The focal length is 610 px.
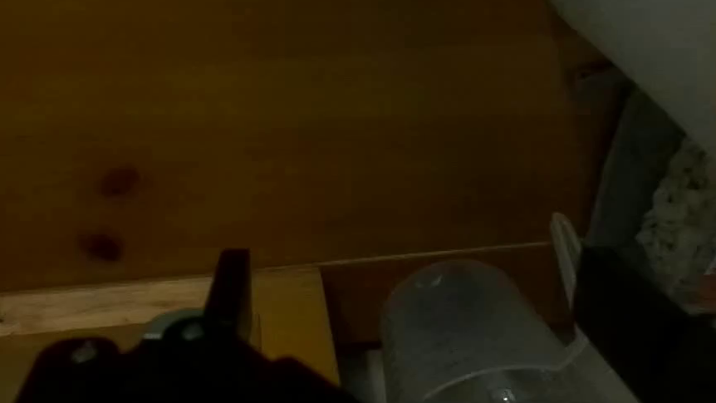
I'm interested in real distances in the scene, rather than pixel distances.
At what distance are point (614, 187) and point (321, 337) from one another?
218mm

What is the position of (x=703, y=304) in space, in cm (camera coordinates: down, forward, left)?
(6.3, 39.8, -21.1)

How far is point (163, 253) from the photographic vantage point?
1.321 ft

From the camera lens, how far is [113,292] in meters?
0.40

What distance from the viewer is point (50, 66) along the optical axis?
1.066 feet

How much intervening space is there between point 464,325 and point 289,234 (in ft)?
0.42

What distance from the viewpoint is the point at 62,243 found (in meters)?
0.39

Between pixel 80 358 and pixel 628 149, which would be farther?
pixel 628 149

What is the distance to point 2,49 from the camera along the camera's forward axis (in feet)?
1.04

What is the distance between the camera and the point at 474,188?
1.341ft

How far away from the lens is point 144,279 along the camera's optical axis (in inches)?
16.11

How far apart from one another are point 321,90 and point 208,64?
0.07 metres

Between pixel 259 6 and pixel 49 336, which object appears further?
pixel 49 336

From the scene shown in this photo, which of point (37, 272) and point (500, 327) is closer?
point (500, 327)

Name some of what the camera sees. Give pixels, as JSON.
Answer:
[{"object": "clear jug", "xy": [472, 330]}]

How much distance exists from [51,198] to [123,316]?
0.09m

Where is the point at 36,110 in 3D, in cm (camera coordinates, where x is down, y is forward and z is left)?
(-5.3, 33.7, 18.6)

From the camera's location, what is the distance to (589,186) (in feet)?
1.38
